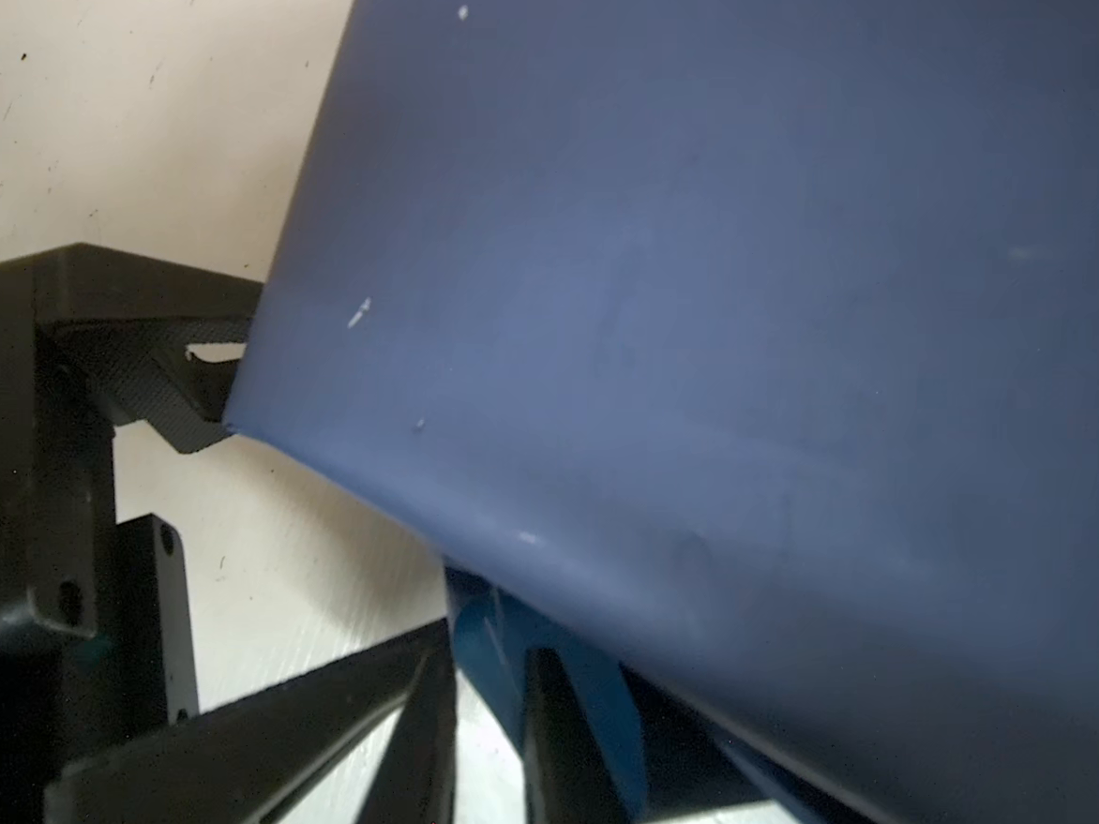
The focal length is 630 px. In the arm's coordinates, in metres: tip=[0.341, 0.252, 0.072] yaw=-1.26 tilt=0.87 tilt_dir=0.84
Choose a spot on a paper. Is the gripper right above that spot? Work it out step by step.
Paper: pixel (834, 267)
Going straight down, the gripper lands at: (486, 682)
Error right in the image ≈ 0.053 m
Error up in the image ≈ 0.047 m
Image right, in the arm's axes = (cos(yaw), sin(yaw)) = (cos(-1.26), sin(-1.26)) = (0.306, -0.952)
Image up, in the arm's axes = (-sin(yaw), cos(yaw)) = (0.952, 0.306)
Move = error right * image right + error up * image up = 0.053 * (0.306, -0.952) + 0.047 * (0.952, 0.306) = (0.061, -0.036) m
Target = tip + move = (0.341, 0.252) + (0.061, -0.036) = (0.402, 0.216) m
Length of the move = sqrt(0.061^2 + (-0.036)^2) = 0.071 m
Lined up (within 0.02 m)? 0.071 >= 0.02, so no
